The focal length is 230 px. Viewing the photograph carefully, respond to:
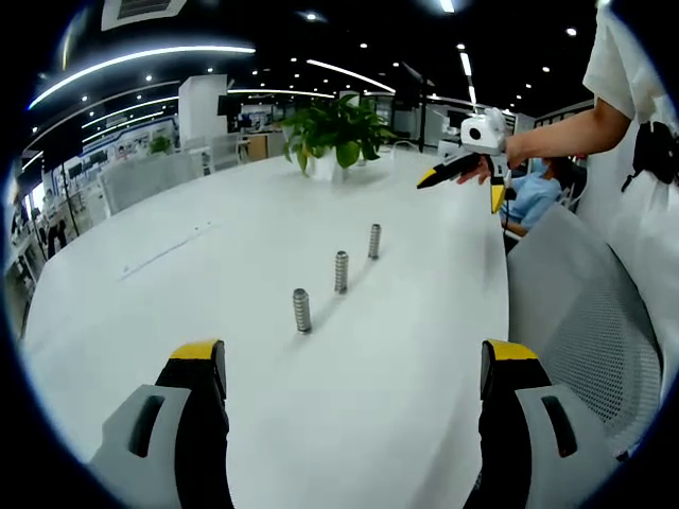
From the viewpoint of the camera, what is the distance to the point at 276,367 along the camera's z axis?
19.4 cm

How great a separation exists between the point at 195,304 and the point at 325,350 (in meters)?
0.191

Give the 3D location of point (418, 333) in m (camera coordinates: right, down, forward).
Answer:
(0.081, 0.099, 0.238)

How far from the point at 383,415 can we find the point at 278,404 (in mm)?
95

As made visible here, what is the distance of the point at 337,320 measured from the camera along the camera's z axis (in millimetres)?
253

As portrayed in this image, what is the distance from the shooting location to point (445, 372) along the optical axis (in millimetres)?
191

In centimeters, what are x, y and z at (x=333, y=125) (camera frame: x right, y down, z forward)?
(-4.5, -37.4, 61.5)

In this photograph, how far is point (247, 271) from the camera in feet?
1.048

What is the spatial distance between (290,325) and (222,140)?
125.06 inches

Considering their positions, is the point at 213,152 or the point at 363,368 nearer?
the point at 363,368

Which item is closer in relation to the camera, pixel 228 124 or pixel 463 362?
pixel 463 362

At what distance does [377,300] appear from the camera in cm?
28.5

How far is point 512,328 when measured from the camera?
26.3 centimetres

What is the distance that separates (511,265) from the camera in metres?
0.359

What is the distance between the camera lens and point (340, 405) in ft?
0.541

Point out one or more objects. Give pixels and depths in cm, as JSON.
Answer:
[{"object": "potted plant", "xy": [336, 133], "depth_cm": 61.2}]

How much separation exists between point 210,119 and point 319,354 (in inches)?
234.72

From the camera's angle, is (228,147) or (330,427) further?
(228,147)
